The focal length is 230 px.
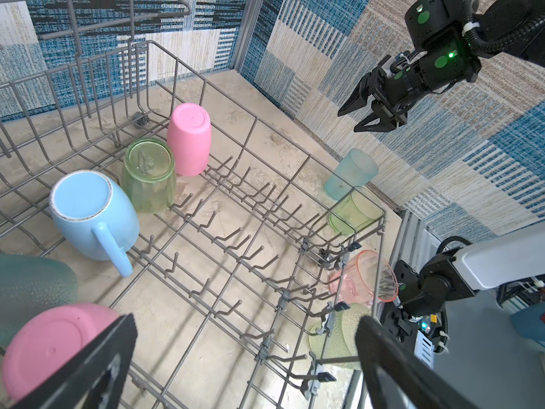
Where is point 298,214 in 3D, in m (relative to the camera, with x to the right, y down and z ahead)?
(0.055, 0.022, 0.547)

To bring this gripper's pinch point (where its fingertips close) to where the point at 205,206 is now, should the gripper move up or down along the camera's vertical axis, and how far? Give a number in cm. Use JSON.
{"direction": "up", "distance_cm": 4.5}

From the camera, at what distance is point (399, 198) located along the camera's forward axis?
2.482 ft

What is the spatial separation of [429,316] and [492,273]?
0.710 ft

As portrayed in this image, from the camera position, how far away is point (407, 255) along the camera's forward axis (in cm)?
64.3

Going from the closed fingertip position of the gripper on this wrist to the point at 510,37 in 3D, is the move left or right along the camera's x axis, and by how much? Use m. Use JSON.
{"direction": "right", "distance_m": 0.300}

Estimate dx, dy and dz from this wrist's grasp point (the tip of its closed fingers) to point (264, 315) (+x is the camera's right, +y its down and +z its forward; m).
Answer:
(-0.004, 0.124, 0.292)

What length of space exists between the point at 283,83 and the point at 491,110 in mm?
524

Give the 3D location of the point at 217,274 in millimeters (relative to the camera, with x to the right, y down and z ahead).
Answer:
(-96, 112, 385)

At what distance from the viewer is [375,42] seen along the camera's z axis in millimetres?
596

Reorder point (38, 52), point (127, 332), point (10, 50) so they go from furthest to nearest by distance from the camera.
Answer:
1. point (38, 52)
2. point (10, 50)
3. point (127, 332)

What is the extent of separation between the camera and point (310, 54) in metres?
0.684

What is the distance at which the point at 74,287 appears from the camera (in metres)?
0.248

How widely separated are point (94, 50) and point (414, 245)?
885mm

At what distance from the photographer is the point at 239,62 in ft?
2.616

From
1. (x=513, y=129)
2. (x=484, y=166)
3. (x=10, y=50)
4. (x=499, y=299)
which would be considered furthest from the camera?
(x=499, y=299)

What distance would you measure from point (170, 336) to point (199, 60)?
2.281 ft

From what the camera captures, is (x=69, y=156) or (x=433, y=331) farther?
(x=433, y=331)

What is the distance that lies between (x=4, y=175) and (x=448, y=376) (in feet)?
2.815

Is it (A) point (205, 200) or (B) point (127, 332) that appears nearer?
(B) point (127, 332)

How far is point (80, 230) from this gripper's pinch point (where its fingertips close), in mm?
220

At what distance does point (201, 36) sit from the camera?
623mm

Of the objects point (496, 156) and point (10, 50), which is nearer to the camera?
point (10, 50)

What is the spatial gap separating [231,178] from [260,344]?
31.1cm

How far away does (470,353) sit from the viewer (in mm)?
559

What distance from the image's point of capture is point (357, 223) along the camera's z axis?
20.51 inches

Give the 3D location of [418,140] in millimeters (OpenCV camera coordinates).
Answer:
(379, -159, 655)
